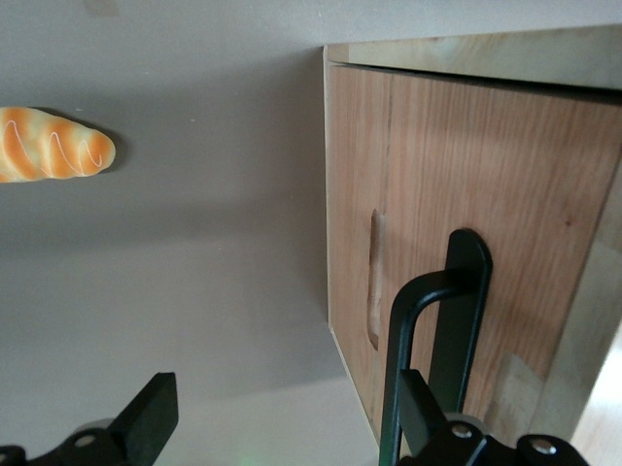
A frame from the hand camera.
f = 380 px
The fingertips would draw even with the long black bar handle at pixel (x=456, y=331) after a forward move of 1.4 centimeters.
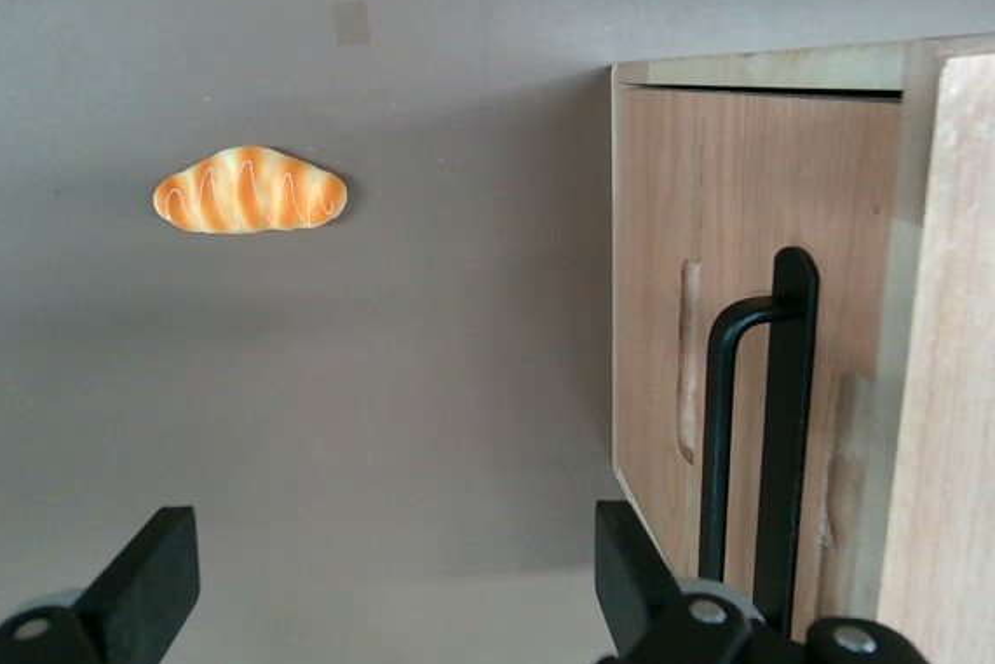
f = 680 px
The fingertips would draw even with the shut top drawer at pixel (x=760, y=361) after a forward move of 14.7 centimeters.
